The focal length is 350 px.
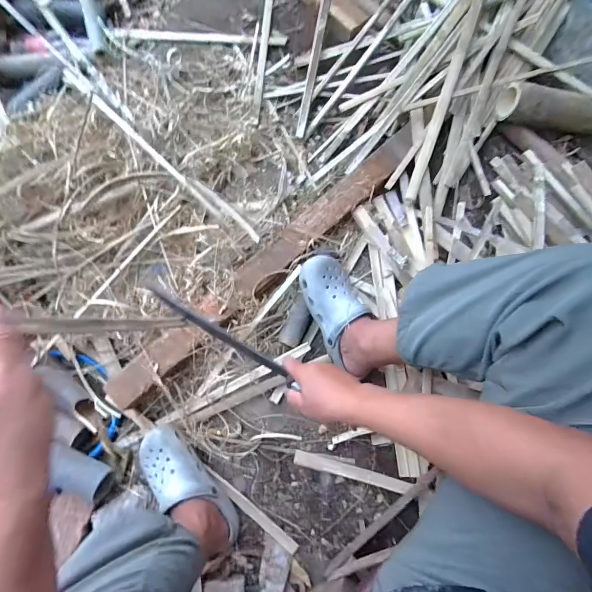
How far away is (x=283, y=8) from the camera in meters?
0.940

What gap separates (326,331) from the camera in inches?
28.02

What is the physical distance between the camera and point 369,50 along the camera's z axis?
2.797 ft

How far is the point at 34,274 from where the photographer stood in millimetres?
769

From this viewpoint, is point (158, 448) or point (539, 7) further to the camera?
point (539, 7)

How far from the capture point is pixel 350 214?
2.643 ft

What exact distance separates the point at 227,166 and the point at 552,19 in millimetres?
830

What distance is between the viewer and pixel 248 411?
2.440 ft

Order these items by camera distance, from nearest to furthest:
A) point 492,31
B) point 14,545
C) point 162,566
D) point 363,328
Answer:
point 14,545, point 162,566, point 363,328, point 492,31

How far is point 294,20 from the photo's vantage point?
3.068 ft

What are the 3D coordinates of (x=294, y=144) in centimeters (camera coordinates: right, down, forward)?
(-0.4, -37.3, 85.7)

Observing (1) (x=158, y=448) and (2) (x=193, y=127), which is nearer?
(1) (x=158, y=448)

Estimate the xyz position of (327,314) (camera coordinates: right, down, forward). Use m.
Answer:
(0.063, 0.037, 0.694)

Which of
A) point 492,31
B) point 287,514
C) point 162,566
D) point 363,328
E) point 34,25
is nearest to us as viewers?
point 162,566

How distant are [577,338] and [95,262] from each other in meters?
0.827

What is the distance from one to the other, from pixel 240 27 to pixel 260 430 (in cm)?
102.5

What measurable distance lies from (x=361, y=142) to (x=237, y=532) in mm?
901

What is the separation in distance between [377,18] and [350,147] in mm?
341

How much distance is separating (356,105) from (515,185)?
411 millimetres

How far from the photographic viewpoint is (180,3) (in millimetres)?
987

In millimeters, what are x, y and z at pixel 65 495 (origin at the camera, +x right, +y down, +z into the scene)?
(-472, 408, 713)

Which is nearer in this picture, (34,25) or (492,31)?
(492,31)

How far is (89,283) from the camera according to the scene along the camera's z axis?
0.759 metres
